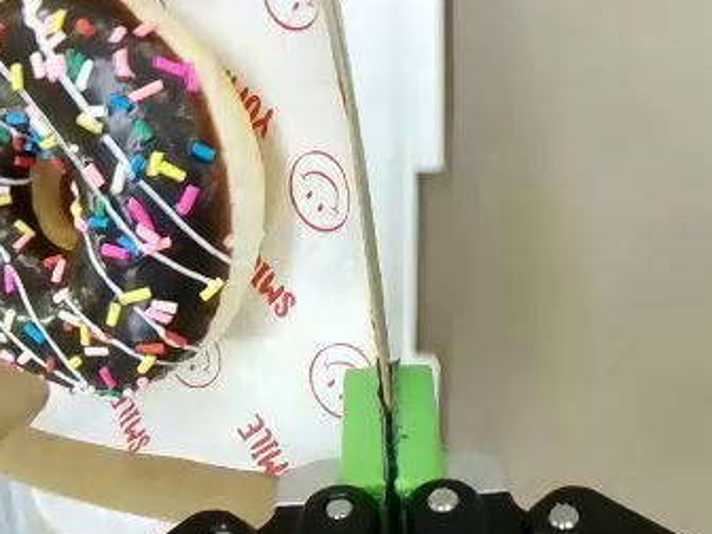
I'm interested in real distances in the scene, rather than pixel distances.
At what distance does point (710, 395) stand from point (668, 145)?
0.133 m

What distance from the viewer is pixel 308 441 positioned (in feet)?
0.615

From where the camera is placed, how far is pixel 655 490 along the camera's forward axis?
39.1 centimetres

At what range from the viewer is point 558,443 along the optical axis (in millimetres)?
407

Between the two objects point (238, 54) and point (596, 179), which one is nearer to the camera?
point (238, 54)

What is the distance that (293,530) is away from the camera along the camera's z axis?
0.103 m

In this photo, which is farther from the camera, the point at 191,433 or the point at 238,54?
the point at 191,433

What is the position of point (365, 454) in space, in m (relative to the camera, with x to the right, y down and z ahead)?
(0.001, 0.030, 0.121)

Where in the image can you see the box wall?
[316,5]

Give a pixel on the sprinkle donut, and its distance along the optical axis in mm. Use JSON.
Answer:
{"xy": [92, 196], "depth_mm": 148}

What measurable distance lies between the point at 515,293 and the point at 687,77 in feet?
0.472

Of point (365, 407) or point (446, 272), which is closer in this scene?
point (365, 407)

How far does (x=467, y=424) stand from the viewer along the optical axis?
42.4 centimetres

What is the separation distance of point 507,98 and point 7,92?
0.943ft

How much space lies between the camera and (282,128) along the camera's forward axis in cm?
16.6

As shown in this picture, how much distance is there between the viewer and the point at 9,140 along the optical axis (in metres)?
0.155

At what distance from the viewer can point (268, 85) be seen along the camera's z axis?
0.541 feet

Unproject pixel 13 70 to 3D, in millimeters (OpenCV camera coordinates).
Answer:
(-73, -40, 149)

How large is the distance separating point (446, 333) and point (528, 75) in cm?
14.6
